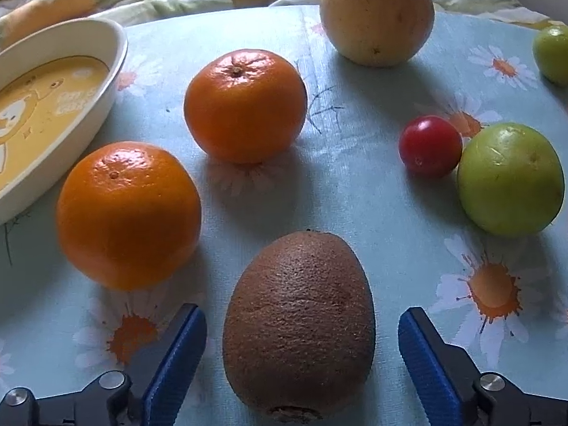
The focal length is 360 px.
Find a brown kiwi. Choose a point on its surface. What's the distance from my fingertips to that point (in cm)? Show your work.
Where the fingertips would meet: at (303, 312), depth ≈ 13.1 cm
Brown kiwi: at (299, 323), depth ≈ 9.6 cm
Ahead = object depth − fingertip depth = 9.6 − 13.1 = -3.5 cm
Right of the fingertips ≈ -0.1 cm
Down from the fingertips ≈ -0.6 cm
Straight-line distance = √(ahead² + right² + down²) = √((-3.5)² + (-0.1)² + (-0.6)²) = 3.6 cm
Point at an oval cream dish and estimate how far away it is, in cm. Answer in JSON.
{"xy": [19, 121], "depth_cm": 18.9}
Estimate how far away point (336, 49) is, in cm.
22.9
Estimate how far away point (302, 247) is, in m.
0.115
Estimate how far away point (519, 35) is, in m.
0.271
